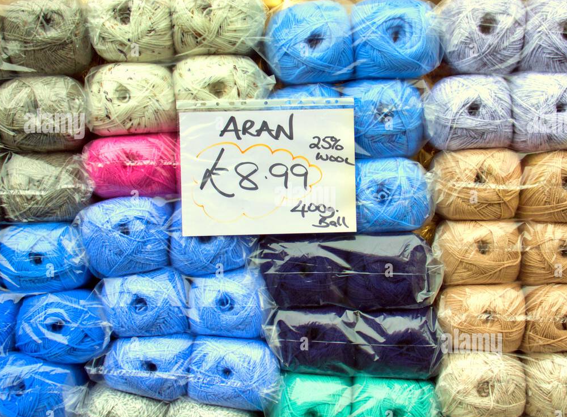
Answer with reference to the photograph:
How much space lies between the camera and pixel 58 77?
1166 millimetres

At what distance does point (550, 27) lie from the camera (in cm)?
107

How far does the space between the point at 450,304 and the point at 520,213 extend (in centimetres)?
29

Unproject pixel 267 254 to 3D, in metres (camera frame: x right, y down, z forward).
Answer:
(-0.04, 0.12, 1.13)

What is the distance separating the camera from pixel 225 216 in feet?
3.70

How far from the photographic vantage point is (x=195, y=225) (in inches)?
44.2

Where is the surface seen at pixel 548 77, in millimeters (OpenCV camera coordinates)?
(640, -315, 1074)

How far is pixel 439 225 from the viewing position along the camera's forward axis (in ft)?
3.79

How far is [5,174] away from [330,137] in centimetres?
81

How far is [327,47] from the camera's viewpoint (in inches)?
42.6

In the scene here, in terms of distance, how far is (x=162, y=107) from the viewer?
1.12 m

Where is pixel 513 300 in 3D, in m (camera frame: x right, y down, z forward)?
(0.56, 0.22, 1.07)

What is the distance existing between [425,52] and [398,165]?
0.28 m

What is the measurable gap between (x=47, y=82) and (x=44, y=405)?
800 millimetres

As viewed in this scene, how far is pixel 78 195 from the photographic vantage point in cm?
116

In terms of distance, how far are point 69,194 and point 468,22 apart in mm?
1057

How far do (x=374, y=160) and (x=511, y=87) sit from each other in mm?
374

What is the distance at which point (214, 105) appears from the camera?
1.12 meters
